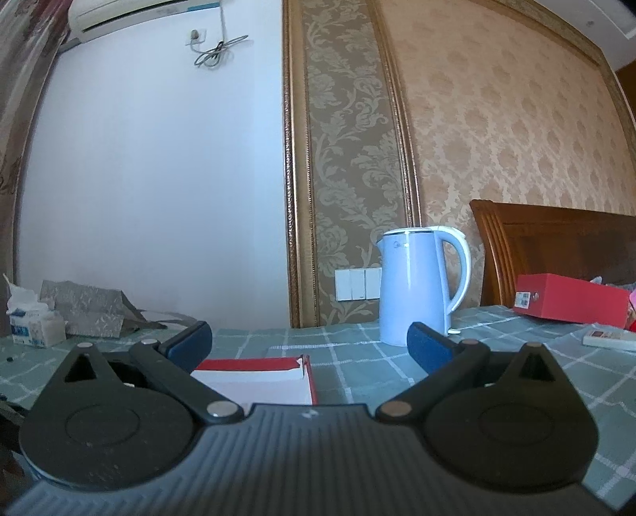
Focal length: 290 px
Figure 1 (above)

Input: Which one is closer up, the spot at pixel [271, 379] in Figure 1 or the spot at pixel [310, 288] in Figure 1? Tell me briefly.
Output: I'd say the spot at pixel [271, 379] in Figure 1.
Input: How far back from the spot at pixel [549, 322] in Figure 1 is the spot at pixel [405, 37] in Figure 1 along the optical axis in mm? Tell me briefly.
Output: The gap is 461 mm.
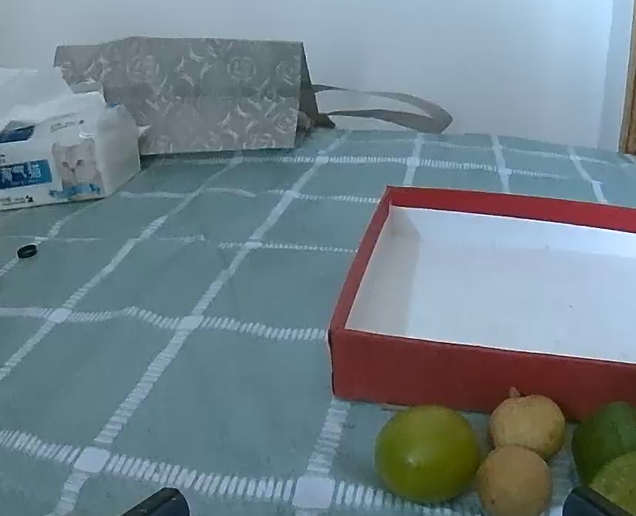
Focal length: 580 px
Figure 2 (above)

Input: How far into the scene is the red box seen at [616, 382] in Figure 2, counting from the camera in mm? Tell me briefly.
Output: It's about 198 mm away.
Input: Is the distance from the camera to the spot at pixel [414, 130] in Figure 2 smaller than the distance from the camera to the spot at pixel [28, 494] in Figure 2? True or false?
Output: False
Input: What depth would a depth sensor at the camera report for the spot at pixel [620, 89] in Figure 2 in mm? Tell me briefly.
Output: About 714 mm.
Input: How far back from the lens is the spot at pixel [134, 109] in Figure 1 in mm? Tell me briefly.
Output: 909 mm or so.
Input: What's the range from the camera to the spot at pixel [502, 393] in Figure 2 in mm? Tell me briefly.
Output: About 214 mm from the camera.
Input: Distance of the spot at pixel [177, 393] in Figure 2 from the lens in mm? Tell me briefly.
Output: Around 243 mm.
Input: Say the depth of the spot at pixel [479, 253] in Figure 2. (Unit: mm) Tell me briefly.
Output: That's 358 mm.
